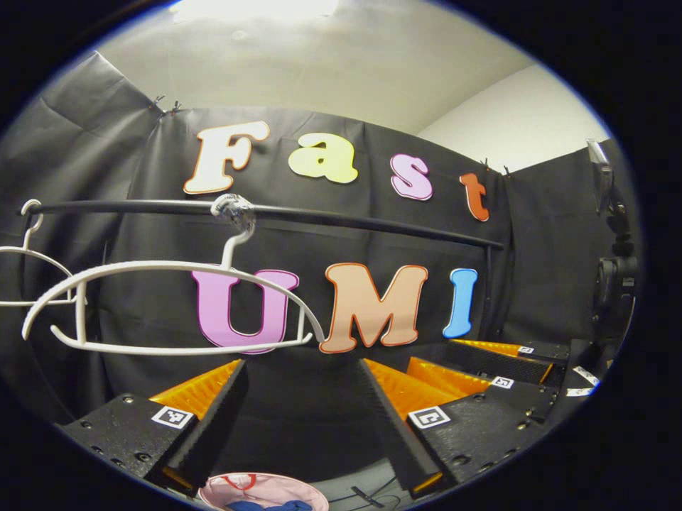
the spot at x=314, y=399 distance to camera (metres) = 0.547
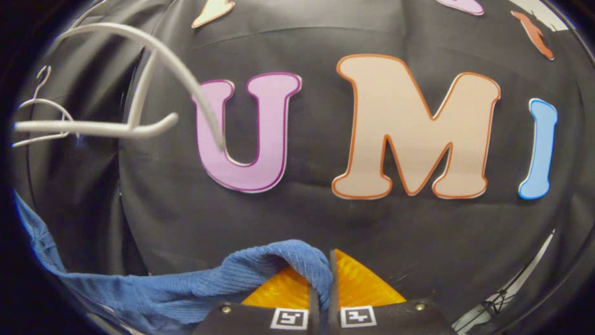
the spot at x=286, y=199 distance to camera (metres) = 0.399
